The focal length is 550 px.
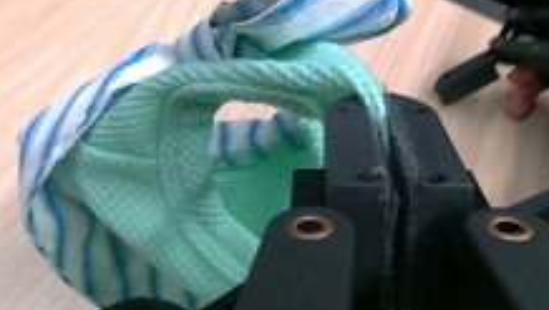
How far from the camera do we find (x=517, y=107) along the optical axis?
0.34 m

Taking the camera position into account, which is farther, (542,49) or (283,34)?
(542,49)

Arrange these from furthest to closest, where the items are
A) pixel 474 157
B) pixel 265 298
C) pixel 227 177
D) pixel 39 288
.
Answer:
pixel 474 157 > pixel 39 288 > pixel 227 177 > pixel 265 298

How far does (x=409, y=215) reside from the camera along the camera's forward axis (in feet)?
0.26

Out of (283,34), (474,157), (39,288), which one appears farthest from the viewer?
(474,157)

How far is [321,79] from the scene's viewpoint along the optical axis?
0.375 ft

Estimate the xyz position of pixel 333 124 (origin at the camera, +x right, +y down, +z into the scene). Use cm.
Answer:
(1.1, -0.5, 9.6)

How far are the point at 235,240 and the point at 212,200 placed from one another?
0.01 metres

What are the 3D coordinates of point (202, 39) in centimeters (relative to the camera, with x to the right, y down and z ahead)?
(-1.7, -2.8, 13.2)

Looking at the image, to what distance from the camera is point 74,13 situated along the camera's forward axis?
0.34m

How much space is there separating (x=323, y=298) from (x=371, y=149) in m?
0.03

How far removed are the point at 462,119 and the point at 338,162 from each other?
0.913ft

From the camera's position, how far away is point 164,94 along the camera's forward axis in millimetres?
124

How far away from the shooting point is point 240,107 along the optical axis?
0.32 metres

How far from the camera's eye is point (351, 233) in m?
0.07

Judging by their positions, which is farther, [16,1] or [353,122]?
[16,1]

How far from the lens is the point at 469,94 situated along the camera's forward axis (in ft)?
1.10

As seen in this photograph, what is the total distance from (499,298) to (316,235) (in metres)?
0.02

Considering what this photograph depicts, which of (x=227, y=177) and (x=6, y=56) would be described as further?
(x=6, y=56)

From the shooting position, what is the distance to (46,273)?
9.64 inches

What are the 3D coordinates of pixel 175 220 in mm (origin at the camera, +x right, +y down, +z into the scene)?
(-24, 16, 141)

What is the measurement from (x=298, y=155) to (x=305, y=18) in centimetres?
4.8

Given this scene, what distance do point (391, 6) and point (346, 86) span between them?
0.03m
